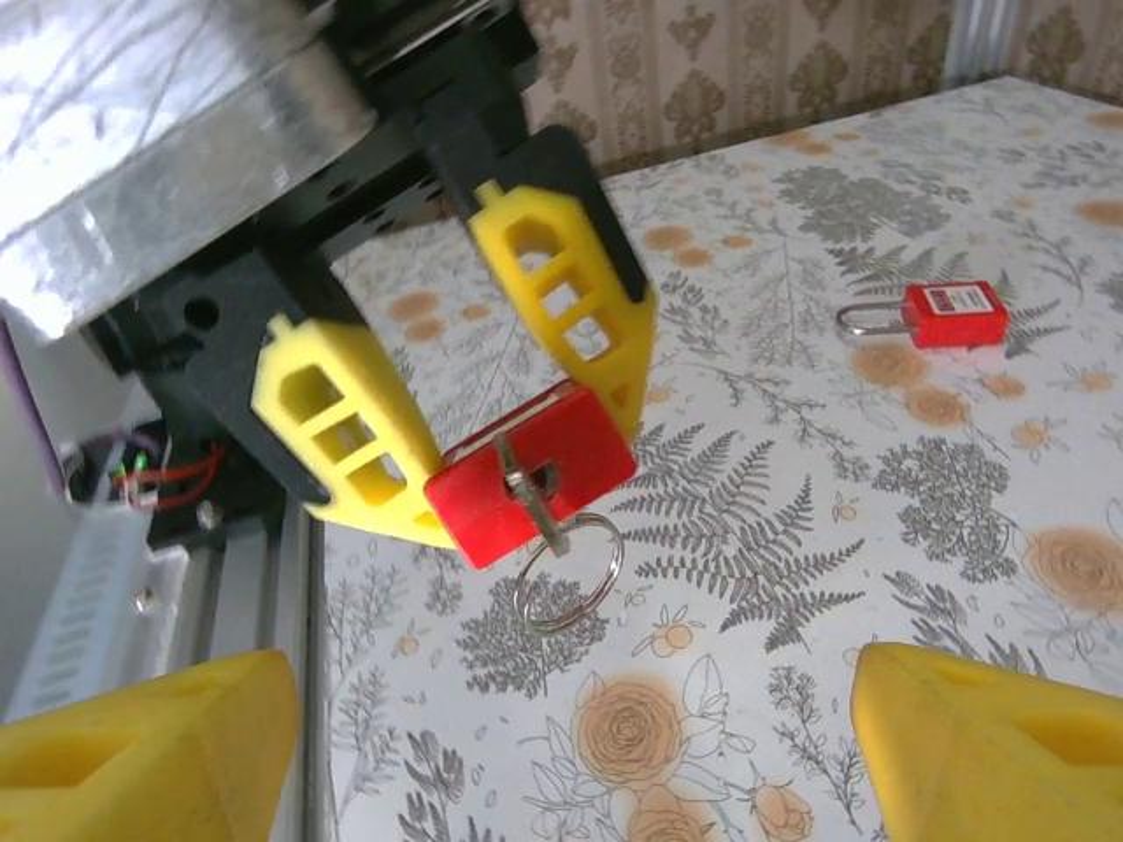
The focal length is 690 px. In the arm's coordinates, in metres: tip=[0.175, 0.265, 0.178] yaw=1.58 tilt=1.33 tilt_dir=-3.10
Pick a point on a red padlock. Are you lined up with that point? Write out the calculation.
Red padlock: at (567, 442)
Going straight down, the gripper lands: below the picture
Offset right in the picture ≈ -0.001 m
Offset up in the picture ≈ 0.049 m
Picture right, in the arm's axes = (cos(yaw), sin(yaw)) = (cos(1.58), sin(1.58)) = (-0.009, 1.000)
Picture up, in the arm's axes = (-sin(yaw), cos(yaw)) = (-1.000, -0.009)
Move = offset right * picture right + offset up * picture up = -0.001 * (-0.009, 1.000) + 0.049 * (-1.000, -0.009) = (-0.049, -0.001) m
Target = tip + move = (0.175, 0.265) + (-0.049, -0.001) = (0.126, 0.264) m
Length of the move = sqrt((-0.049)^2 + (-0.001)^2) = 0.049 m
Lined up (within 0.02 m)? 0.049 >= 0.02, so no
